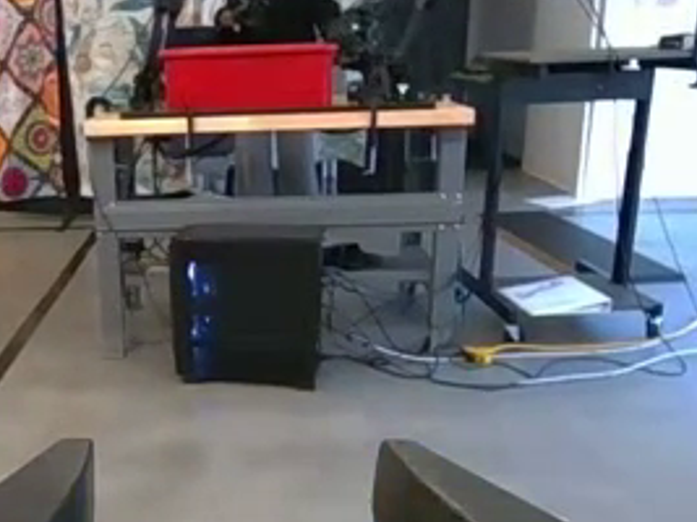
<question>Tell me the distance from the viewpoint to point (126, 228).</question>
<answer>About 285 cm.</answer>
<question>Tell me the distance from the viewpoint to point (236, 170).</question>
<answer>About 301 cm.</answer>
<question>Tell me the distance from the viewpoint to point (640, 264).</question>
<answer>About 434 cm.</answer>
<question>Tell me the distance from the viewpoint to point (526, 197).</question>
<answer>About 567 cm.</answer>
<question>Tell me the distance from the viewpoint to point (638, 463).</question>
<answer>About 242 cm.</answer>
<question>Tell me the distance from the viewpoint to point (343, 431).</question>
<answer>About 252 cm.</answer>
